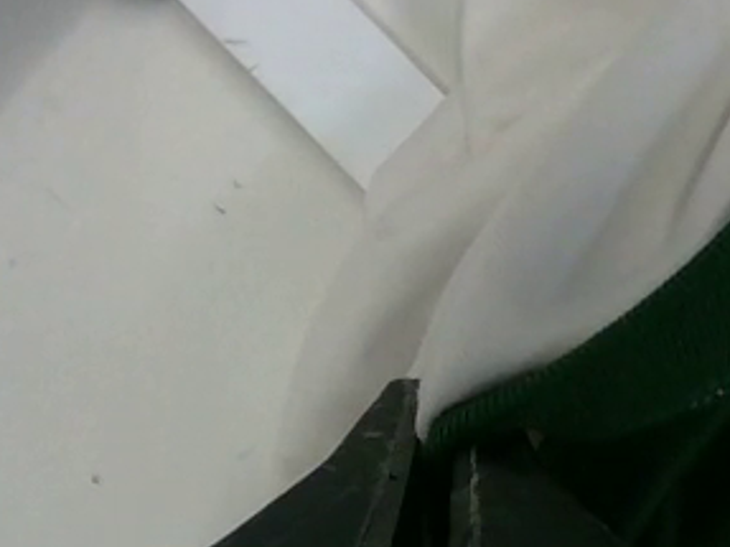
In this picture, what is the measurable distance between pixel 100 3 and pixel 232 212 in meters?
0.064

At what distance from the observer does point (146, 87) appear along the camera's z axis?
0.267 m

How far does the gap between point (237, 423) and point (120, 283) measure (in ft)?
0.162

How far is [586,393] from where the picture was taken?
0.393ft

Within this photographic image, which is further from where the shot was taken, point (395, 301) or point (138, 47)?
point (138, 47)

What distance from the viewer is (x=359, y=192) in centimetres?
25.4

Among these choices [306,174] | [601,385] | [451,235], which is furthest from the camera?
[306,174]

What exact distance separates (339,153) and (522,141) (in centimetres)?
4.7

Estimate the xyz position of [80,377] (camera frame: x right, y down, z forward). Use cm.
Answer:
(-7.9, 2.9, 28.6)

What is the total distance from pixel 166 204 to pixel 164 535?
3.68 inches

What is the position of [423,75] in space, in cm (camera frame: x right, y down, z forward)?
(1.4, -4.5, 22.7)

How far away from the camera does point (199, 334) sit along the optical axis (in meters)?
0.273

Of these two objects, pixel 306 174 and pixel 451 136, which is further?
pixel 306 174

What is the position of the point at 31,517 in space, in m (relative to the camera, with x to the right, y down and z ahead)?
(-0.096, 0.071, 0.299)

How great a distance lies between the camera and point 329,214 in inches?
10.14

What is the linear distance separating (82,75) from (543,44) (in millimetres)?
130

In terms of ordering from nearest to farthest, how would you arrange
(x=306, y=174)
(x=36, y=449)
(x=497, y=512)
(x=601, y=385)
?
(x=497, y=512) → (x=601, y=385) → (x=306, y=174) → (x=36, y=449)

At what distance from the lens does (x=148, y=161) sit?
270 mm

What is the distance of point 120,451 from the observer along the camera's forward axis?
0.286 meters

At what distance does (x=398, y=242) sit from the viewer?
0.723 ft

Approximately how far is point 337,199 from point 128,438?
3.63 inches

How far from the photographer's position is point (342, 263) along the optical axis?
0.259 meters

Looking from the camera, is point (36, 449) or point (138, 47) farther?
point (36, 449)
